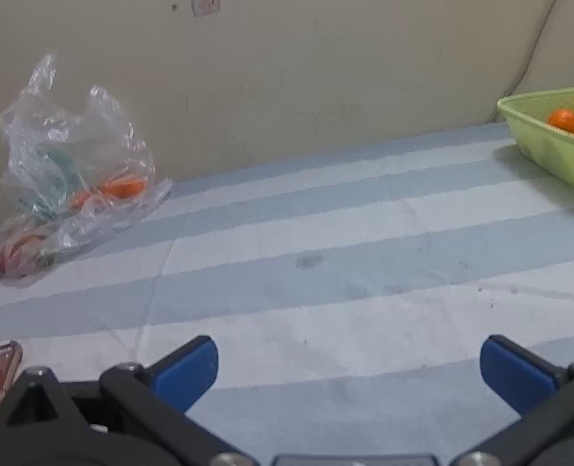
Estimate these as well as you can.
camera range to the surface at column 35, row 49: 46.8 cm.
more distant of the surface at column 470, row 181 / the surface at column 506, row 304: The surface at column 470, row 181.
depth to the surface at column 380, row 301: 24.8 cm.
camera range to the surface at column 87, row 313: 32.8 cm.
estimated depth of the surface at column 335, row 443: 17.5 cm.
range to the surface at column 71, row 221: 43.0 cm.
